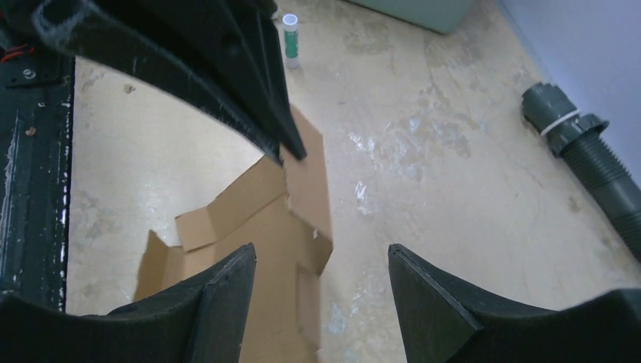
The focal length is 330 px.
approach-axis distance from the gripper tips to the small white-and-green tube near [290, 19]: 37.3 cm
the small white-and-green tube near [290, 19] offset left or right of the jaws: Left by 4.5 cm
